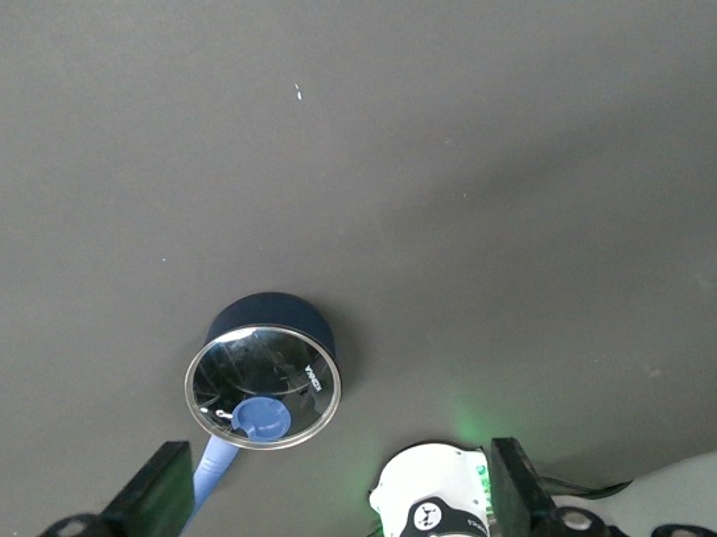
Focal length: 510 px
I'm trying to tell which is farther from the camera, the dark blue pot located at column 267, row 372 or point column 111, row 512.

It would be the dark blue pot located at column 267, row 372.

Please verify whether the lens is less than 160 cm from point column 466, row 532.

yes

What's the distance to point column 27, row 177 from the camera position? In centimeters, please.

Approximately 53.7 cm.

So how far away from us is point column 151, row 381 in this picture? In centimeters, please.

About 65.5 cm.

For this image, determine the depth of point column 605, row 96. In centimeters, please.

54.4 cm or so.

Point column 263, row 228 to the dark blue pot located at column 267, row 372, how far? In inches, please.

Approximately 6.3 in.

